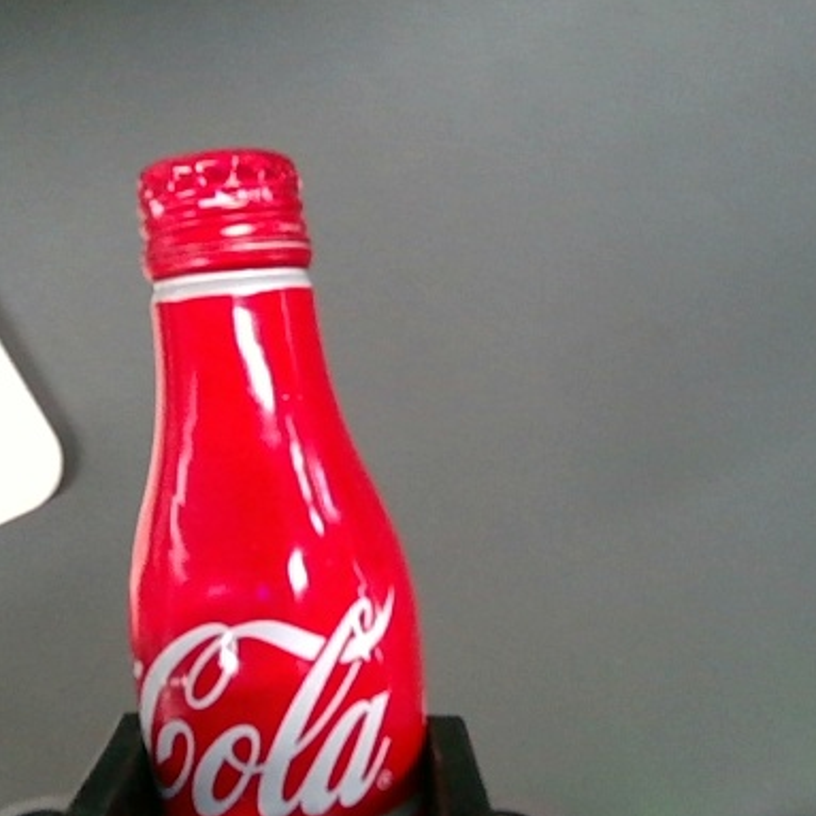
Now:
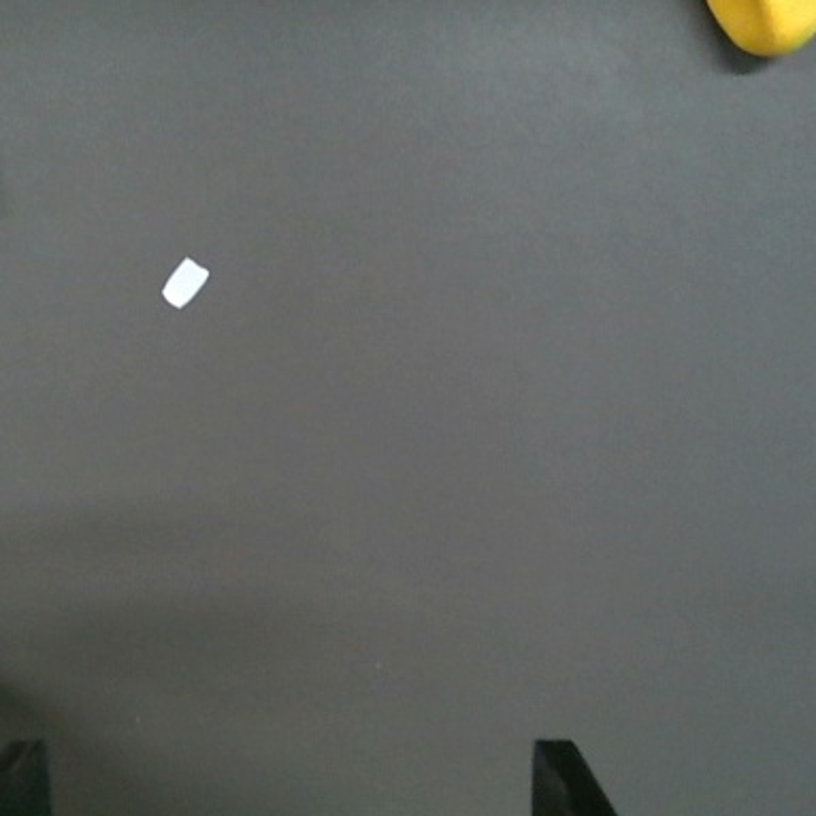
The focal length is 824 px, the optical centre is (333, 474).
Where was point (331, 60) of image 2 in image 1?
[361, 101]
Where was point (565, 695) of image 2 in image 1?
[800, 610]
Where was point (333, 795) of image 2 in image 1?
[612, 789]
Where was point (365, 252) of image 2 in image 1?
[466, 281]
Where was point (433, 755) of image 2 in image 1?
[693, 715]
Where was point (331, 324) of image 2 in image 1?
[457, 366]
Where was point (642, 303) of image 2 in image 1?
[759, 212]
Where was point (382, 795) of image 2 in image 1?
[657, 770]
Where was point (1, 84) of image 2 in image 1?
[31, 270]
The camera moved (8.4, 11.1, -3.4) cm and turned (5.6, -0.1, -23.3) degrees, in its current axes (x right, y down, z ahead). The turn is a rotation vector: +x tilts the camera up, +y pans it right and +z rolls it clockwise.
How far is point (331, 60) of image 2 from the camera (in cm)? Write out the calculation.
Match in image 1: (361, 101)
Lens distortion: small
With the camera's turn undone = (361, 101) rotated by (-5.6, 0.1, 23.3) degrees = (486, 232)
Shift in y = 232 - 60 = 172 px
Pixels from centre = 232 - 474 = -242 px
Depth = (focal length * move down - pixels from centre * move ahead) / shift = (824 * 11.1 - (-242) * (-3.4)) / 172 = (9146.4 - 822.8) / 172 = 8323.6 / 172 = 48.4 cm
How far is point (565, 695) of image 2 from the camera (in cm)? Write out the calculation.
Match in image 1: (800, 610)
Lens distortion: small
With the camera's turn undone = (800, 610) rotated by (-5.6, 0.1, 23.3) degrees = (706, 874)
Shift in y = 874 - 695 = 179 px
Pixels from centre = 874 - 474 = 400 px
Depth = (focal length * move down - pixels from centre * move ahead) / shift = (824 * 11.1 - 400 * (-3.4)) / 179 = (9146.4 - (-1360)) / 179 = 10506.4 / 179 = 58.7 cm
